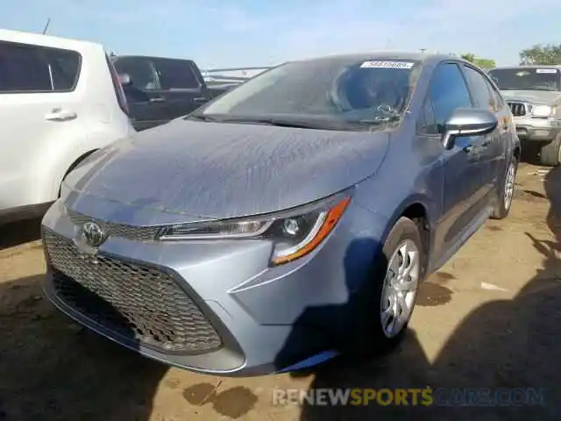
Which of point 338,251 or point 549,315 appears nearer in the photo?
point 338,251

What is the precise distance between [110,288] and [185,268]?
0.42 m

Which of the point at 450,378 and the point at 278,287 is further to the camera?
the point at 450,378

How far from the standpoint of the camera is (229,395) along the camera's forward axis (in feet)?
7.29

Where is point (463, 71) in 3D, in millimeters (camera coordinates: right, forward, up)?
(1336, 3604, 1015)

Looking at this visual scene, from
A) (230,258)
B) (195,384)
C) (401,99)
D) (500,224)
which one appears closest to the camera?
(230,258)

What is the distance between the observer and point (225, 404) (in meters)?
2.16

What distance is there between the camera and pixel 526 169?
7.75m

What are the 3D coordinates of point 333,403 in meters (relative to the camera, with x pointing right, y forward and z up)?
(0.23, 2.17, -0.85)

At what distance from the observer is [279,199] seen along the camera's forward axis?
1.92 metres

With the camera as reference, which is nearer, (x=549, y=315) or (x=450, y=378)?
(x=450, y=378)

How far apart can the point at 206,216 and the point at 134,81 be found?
5606 mm

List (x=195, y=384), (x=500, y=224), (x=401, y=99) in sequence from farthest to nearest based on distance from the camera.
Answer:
1. (x=500, y=224)
2. (x=401, y=99)
3. (x=195, y=384)

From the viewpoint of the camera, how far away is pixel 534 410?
2158 mm

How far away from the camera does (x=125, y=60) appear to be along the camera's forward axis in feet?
22.7

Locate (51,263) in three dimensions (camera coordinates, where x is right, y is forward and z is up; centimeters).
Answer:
(-109, 235, -25)

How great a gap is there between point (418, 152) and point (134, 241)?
147 cm

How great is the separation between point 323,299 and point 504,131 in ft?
9.72

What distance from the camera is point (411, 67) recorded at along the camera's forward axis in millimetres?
2982

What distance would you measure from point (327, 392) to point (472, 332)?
1012 millimetres

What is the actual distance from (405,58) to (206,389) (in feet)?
7.55

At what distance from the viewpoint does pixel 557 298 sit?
3146mm

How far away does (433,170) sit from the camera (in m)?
2.61
